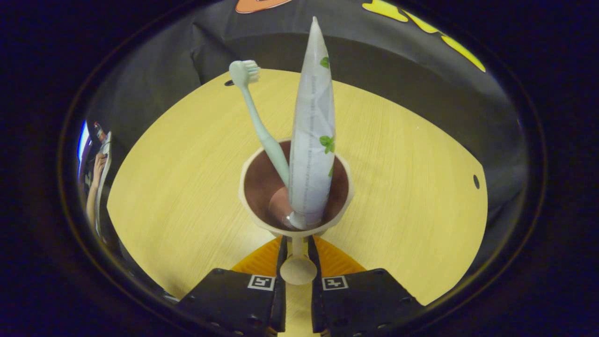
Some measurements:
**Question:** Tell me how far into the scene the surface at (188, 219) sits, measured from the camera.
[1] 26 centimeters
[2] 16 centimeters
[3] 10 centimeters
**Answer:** 2

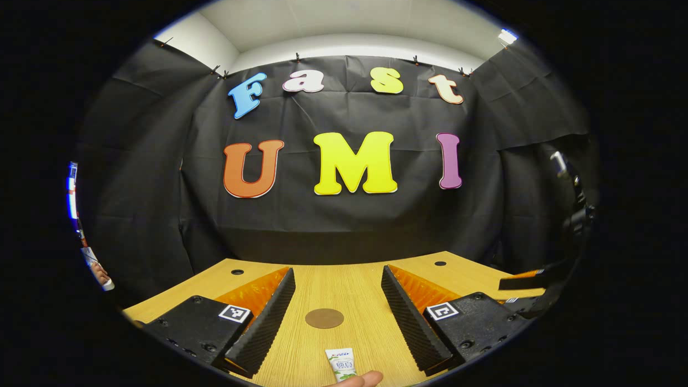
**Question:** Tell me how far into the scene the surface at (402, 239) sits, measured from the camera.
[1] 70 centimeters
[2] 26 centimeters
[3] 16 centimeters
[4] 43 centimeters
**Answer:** 1

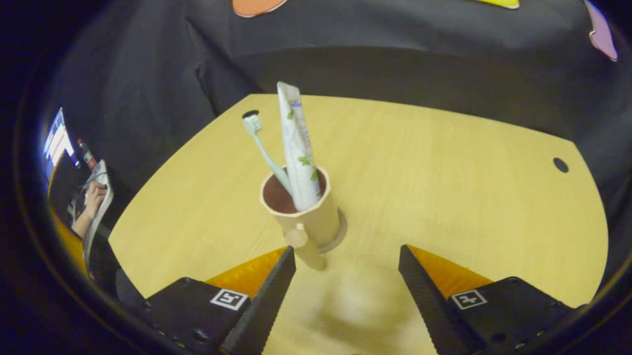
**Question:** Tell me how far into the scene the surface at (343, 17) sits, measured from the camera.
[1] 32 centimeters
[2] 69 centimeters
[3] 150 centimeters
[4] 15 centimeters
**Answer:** 1

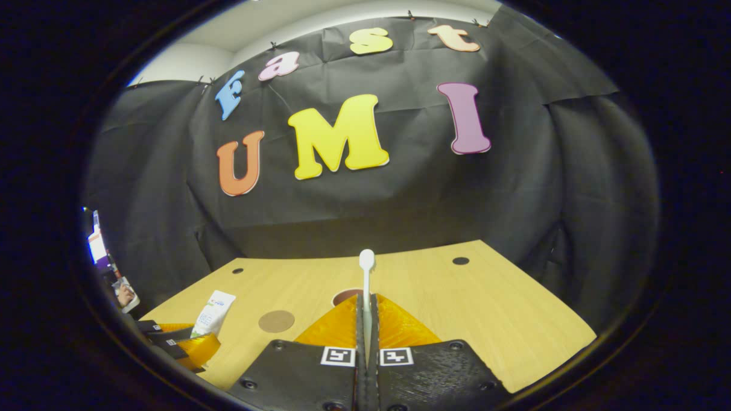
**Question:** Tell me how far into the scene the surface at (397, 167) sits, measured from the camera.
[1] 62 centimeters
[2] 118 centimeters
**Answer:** 1

